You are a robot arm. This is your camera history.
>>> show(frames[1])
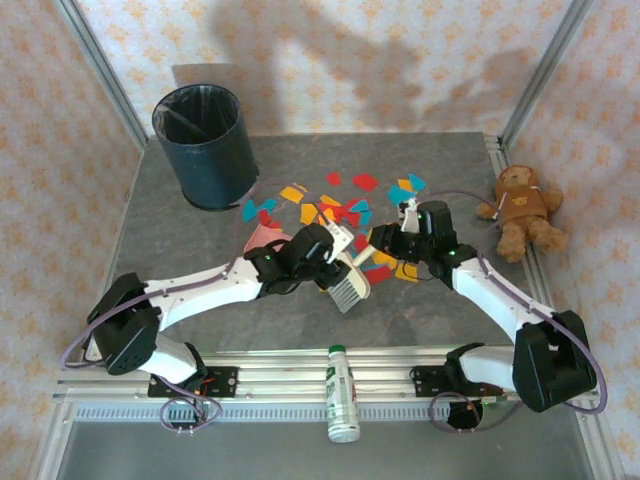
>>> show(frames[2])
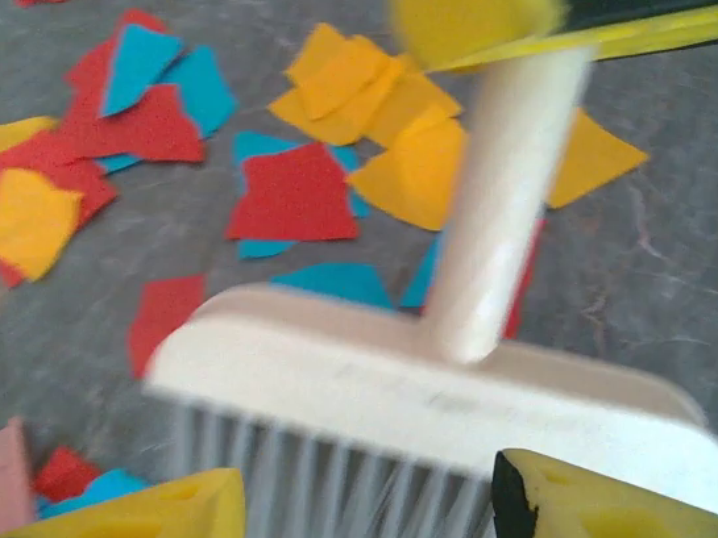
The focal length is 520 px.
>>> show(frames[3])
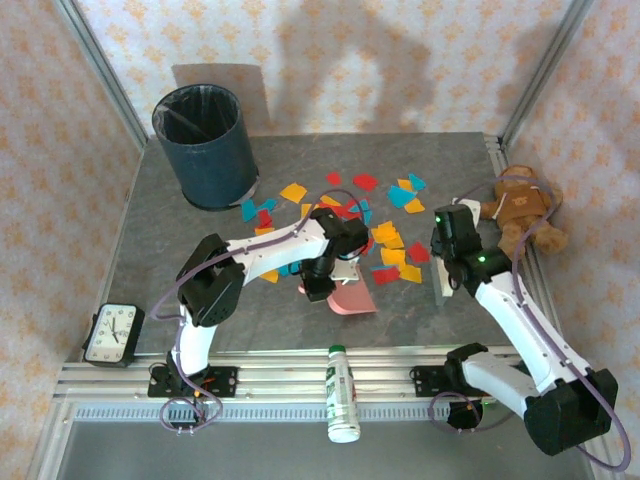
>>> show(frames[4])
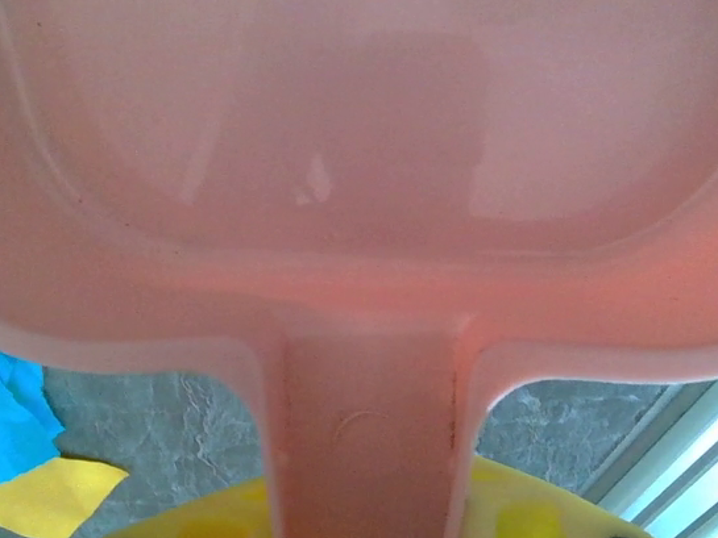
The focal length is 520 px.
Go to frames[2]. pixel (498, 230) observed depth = 11.3 centimeters.
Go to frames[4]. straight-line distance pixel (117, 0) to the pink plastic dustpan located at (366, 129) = 4.3 centimeters.
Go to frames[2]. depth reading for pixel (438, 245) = 25.1 centimeters.
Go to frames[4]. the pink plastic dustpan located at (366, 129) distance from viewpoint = 8.3 centimeters.
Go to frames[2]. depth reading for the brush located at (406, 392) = 12.7 centimeters.
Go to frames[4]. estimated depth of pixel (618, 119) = 8.1 centimeters.
